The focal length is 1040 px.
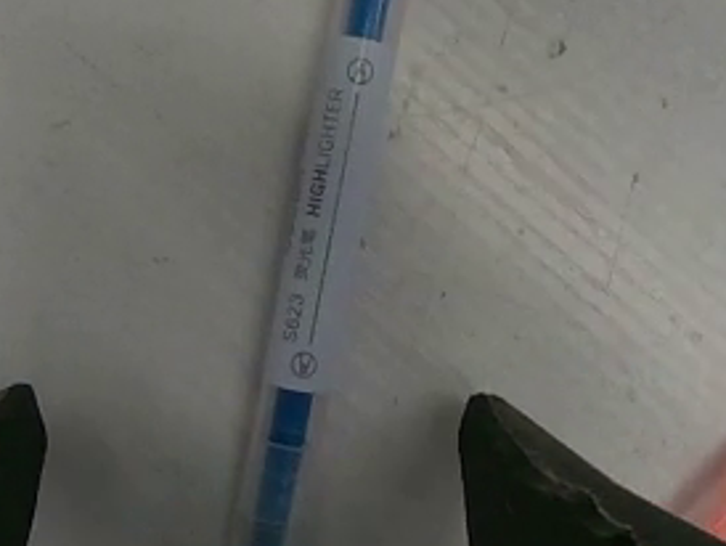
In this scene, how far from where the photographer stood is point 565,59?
0.487 ft

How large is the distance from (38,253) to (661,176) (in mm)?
90

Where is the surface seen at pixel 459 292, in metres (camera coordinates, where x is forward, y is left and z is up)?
(0.151, -0.014, -0.003)

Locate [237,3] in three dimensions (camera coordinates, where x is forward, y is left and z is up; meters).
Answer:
(0.145, 0.018, 0.037)

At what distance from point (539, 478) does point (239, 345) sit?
5.5cm

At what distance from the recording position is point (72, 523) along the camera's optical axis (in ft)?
0.49

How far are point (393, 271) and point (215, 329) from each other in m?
0.03

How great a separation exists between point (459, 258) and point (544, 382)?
0.02 m

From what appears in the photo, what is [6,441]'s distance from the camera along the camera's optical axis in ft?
0.42

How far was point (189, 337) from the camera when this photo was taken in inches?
5.87

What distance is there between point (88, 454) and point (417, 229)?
0.191 ft

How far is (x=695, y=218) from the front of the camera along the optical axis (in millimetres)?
152

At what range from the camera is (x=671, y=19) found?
14.9 centimetres

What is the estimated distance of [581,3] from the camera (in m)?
0.15

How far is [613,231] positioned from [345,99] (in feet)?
0.14

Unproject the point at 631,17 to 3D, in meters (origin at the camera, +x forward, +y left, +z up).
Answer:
(0.149, -0.037, 0.036)

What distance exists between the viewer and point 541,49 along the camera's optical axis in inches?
5.84

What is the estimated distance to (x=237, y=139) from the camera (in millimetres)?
147
